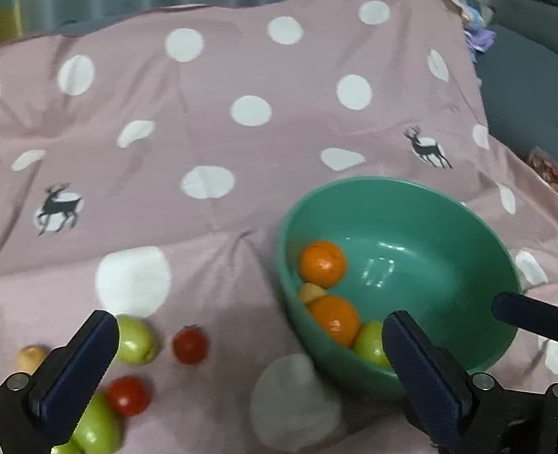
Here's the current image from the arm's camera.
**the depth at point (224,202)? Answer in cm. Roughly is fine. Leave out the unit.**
38

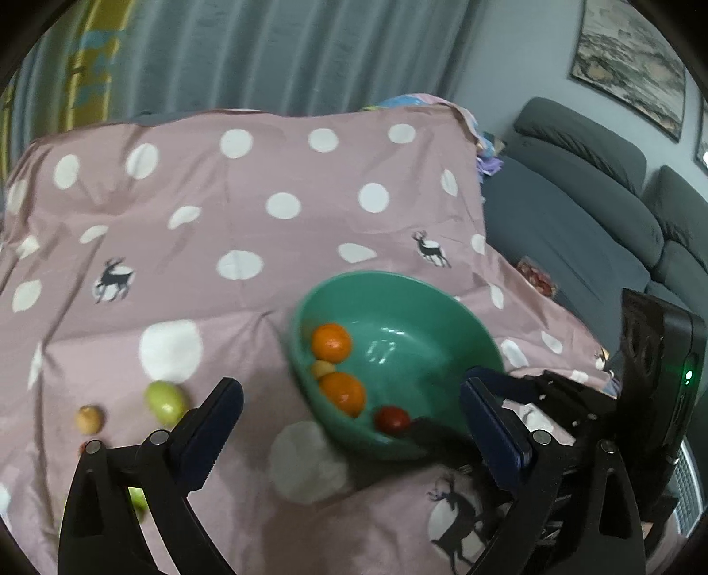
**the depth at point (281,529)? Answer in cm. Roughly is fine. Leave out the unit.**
15

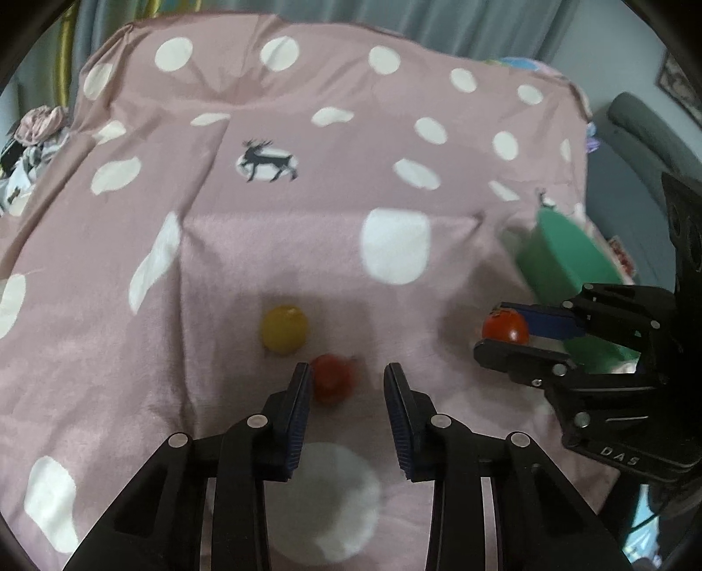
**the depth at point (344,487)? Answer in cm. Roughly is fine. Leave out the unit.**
12

